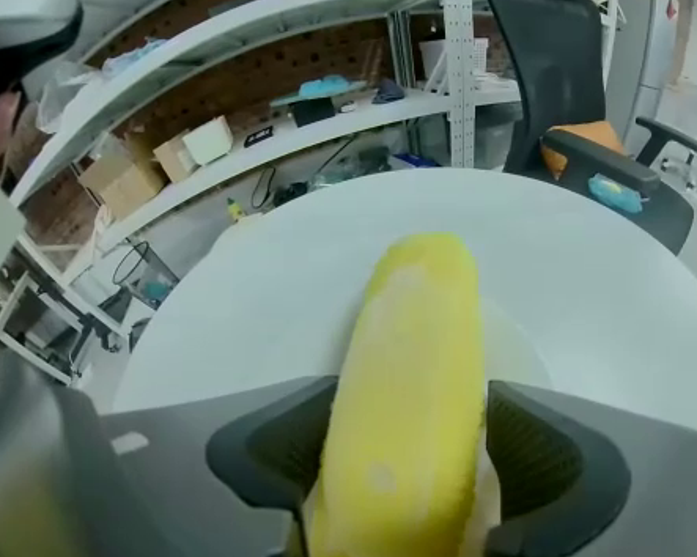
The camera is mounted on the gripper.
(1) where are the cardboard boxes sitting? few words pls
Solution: on the white shelf
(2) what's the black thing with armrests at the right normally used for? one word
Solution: Sitting
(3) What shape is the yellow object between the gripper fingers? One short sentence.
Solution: It is long with a rounded end.
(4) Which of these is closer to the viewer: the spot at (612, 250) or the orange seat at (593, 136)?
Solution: the spot at (612, 250)
